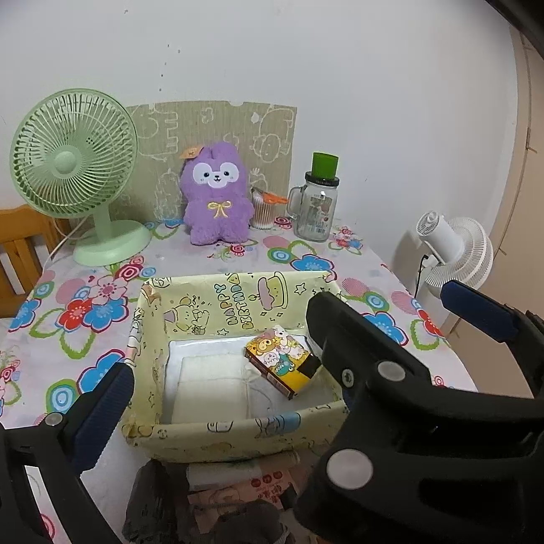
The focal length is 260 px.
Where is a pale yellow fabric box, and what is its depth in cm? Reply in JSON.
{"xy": [234, 435], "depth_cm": 13.8}
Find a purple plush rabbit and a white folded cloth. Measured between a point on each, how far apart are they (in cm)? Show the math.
Purple plush rabbit: at (217, 197), depth ≈ 46.3 cm
White folded cloth: at (213, 387), depth ≈ 22.8 cm
Gap across the image ≈ 26.9 cm
Depth gap = 46.3 − 22.8 = 23.5 cm
Distance = √(gap across the image² + depth gap²) = √(26.9² + 23.5²) = 35.7 cm
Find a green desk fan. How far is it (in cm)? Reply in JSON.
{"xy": [75, 168], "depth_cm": 28.4}
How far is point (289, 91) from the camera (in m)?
0.438
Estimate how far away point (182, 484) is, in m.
0.176
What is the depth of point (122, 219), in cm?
57.4
